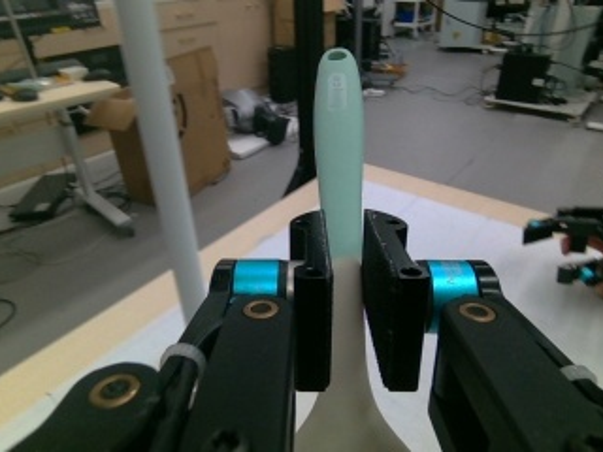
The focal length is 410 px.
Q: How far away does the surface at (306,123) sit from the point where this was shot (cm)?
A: Around 162.5 cm.
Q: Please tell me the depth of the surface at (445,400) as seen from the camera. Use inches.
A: Around 2.7 in.
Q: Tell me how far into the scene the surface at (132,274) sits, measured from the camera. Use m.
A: Around 1.588 m.
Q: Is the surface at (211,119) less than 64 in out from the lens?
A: No.
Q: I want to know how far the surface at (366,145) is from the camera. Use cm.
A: Around 261.7 cm.
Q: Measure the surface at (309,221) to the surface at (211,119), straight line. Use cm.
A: Around 211.9 cm.
